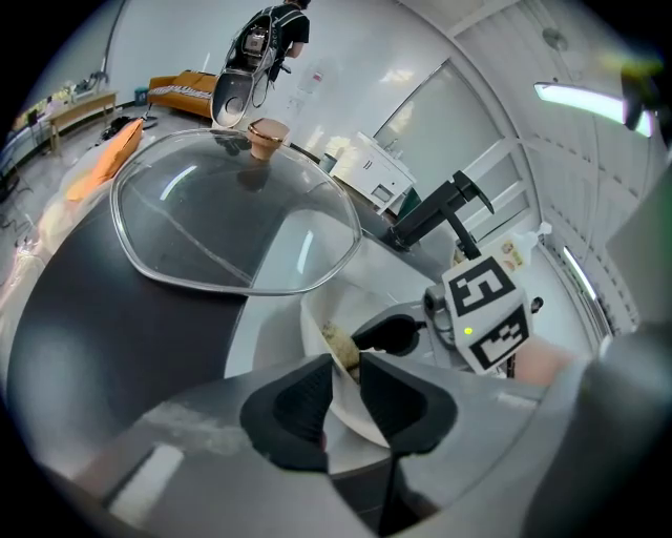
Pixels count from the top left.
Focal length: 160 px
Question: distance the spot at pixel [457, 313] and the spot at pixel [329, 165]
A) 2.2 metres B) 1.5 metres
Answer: A)

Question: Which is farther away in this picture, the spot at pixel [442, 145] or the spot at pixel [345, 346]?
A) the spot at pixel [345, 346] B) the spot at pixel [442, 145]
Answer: B)

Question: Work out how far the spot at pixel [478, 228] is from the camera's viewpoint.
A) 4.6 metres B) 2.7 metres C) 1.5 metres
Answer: B)

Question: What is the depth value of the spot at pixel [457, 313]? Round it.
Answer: 0.1 metres.

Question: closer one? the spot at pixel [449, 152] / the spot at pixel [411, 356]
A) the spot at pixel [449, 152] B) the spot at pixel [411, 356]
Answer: B)

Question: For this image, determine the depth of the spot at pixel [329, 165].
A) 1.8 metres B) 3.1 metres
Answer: A)

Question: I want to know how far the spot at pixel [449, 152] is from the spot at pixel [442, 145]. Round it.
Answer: 0.2 metres.

